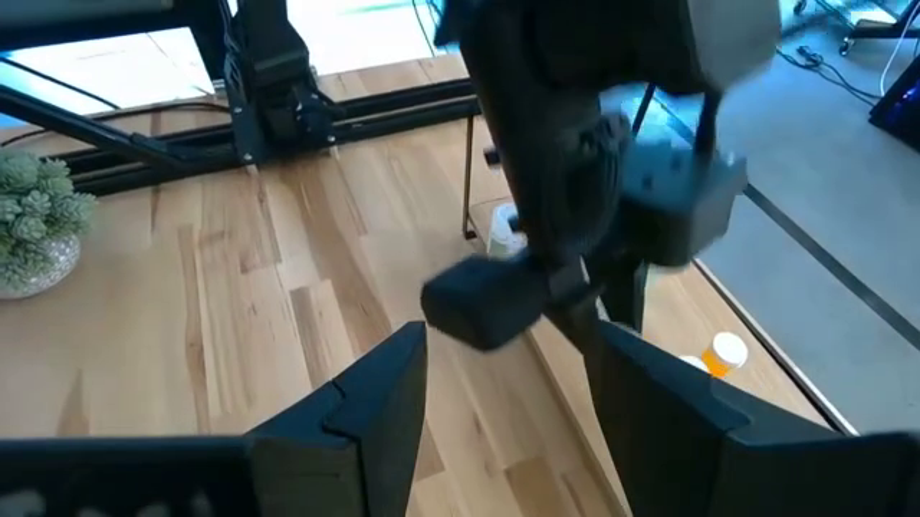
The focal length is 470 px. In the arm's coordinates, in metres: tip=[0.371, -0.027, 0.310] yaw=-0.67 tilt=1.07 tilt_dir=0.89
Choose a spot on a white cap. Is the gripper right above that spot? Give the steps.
White cap: at (729, 346)
Spot straight below the gripper: below the picture
Gap right in the picture ≈ 0.193 m
Gap up in the picture ≈ 0.126 m
Picture right, in the arm's axes = (cos(yaw), sin(yaw)) = (cos(-0.67), sin(-0.67)) = (0.784, -0.621)
Picture up, in the arm's axes = (-sin(yaw), cos(yaw)) = (0.621, 0.784)
Move = gap right × picture right + gap up × picture up = 0.193 × (0.784, -0.621) + 0.126 × (0.621, 0.784) = (0.230, -0.021) m
Goal = tip + move = (0.371, -0.027) + (0.230, -0.021) = (0.601, -0.048) m
Distance to move = √(0.230² + (-0.021)²) = 0.231 m
Lined up (within 0.02 m)? 0.231 ≥ 0.02, so no
